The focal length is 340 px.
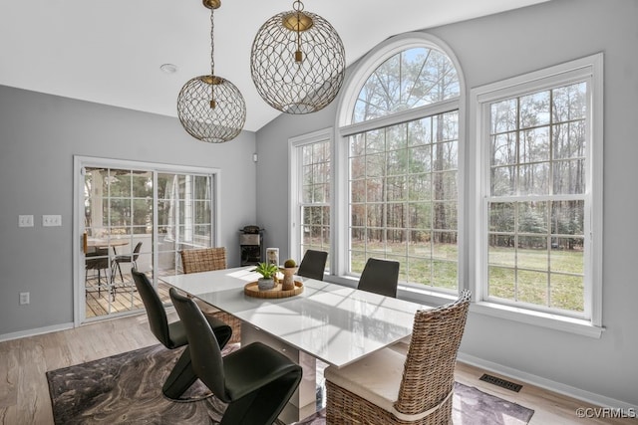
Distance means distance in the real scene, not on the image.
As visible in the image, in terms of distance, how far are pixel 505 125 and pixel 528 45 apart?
59cm

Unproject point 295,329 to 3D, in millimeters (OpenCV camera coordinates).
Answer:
(-120, 601, 1751)

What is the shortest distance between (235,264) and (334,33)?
4.11 meters

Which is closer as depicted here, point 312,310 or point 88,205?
point 312,310

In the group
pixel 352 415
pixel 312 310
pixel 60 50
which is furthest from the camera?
pixel 60 50

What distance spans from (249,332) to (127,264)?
2.60 metres

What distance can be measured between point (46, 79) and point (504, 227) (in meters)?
4.50

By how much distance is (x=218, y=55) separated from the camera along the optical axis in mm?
3338

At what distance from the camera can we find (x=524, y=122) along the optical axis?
8.82 ft

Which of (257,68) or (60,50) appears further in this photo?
(60,50)

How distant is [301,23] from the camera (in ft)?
5.56

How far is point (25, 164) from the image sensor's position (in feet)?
11.7

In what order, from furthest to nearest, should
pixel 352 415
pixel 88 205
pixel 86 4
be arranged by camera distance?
pixel 88 205 → pixel 86 4 → pixel 352 415

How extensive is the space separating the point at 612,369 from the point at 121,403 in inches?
129

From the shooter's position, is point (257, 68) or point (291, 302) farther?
point (291, 302)

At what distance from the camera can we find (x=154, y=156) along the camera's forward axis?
4398 millimetres

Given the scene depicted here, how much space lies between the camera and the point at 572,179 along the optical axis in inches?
97.2

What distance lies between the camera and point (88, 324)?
393 centimetres

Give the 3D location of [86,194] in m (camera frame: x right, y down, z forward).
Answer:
(-2.70, -0.21, 3.97)

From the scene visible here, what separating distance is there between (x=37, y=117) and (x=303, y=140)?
2909mm

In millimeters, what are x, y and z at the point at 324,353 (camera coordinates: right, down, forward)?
(24, 607, 1470)

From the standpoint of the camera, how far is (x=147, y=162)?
14.2 feet

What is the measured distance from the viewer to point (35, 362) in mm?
2977
